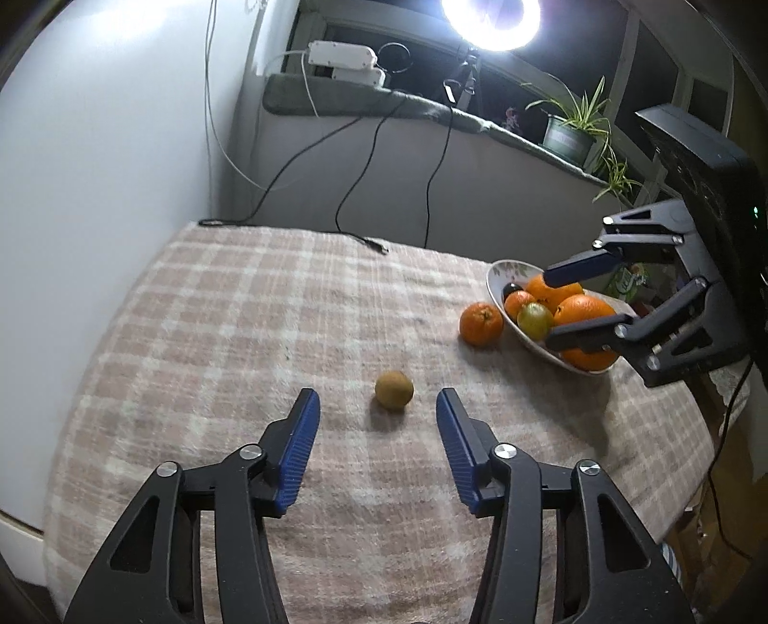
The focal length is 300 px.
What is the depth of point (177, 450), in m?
0.126
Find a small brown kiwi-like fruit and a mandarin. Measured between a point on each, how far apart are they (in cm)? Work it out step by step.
Small brown kiwi-like fruit: at (394, 390), depth ≈ 18.2 cm
Mandarin: at (480, 323), depth ≈ 24.0 cm
Gap across the image ≈ 8.7 cm
Depth gap = 24.0 - 18.2 = 5.8 cm
Total distance = √(gap across the image² + depth gap²) = √(8.7² + 5.8²) = 10.5 cm
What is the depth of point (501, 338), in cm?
27.4
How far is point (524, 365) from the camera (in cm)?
25.4
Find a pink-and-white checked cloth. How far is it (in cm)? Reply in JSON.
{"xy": [240, 337], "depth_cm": 20.0}
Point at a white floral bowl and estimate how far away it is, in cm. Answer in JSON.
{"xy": [497, 278], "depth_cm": 30.8}
